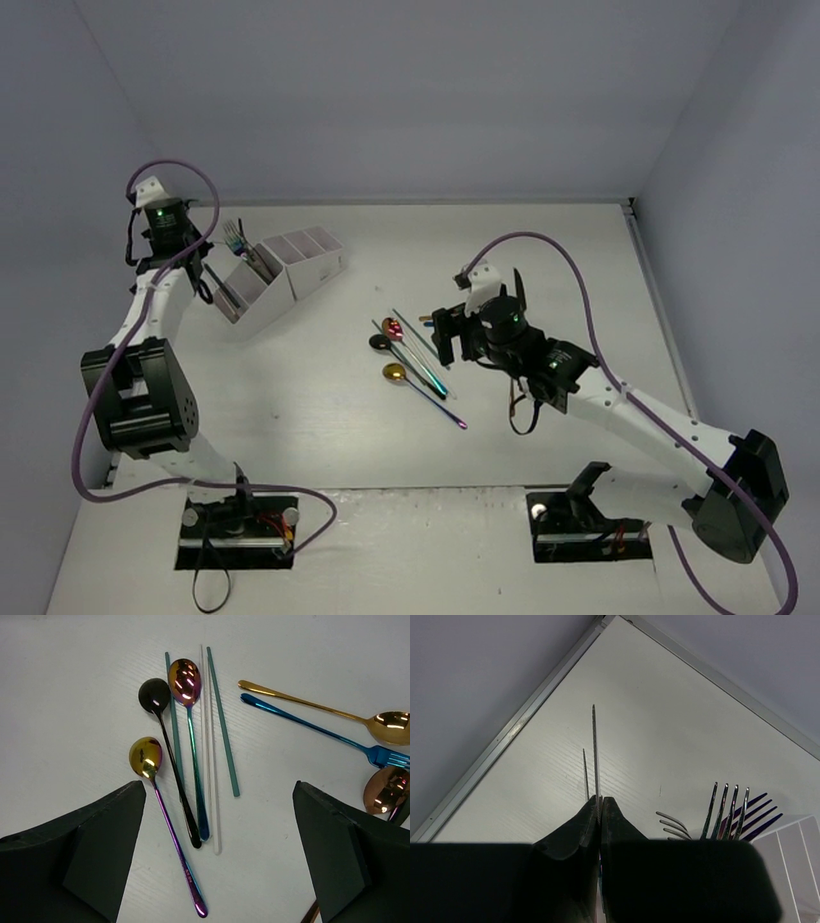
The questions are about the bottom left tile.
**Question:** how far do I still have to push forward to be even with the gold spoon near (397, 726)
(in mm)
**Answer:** 131 millimeters

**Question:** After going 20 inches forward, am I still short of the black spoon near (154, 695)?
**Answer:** no

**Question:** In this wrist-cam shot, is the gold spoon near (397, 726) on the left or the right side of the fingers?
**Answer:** right

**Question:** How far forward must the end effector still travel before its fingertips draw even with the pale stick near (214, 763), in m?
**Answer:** 0.116 meters

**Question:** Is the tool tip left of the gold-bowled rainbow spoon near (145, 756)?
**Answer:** no

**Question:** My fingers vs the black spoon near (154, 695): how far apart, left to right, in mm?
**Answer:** left by 74 millimeters

